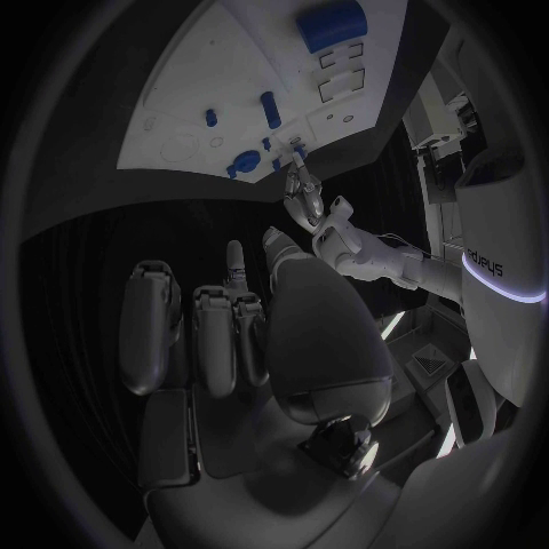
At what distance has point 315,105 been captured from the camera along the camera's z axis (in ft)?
0.64

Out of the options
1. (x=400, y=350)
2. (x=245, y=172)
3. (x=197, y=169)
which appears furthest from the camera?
(x=400, y=350)

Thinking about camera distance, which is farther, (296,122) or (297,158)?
(297,158)

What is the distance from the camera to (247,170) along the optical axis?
0.33m

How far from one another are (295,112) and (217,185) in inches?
10.57

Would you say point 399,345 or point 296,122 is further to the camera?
point 399,345

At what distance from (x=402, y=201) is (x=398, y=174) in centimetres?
20.0

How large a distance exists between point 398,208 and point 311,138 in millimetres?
1264

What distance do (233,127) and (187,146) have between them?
8.1 cm

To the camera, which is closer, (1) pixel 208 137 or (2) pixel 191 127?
(2) pixel 191 127

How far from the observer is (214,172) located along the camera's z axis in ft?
1.02

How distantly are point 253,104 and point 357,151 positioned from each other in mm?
466

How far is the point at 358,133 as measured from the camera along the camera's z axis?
1.004 feet

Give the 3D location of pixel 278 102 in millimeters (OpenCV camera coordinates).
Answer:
(11, -193, 164)

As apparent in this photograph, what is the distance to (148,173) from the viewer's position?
199 millimetres

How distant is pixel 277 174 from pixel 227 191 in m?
0.17

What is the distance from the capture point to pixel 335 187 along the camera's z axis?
113.6cm

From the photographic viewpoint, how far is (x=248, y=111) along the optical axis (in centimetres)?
16.3

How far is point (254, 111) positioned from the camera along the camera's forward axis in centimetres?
16.7

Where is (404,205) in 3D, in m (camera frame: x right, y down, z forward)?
(1.170, -0.481, 0.994)

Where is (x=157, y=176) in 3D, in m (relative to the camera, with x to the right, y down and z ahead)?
(-0.218, -0.149, 0.223)

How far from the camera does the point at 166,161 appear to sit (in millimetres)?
199

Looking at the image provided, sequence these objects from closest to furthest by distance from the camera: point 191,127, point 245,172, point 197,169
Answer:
point 191,127, point 197,169, point 245,172
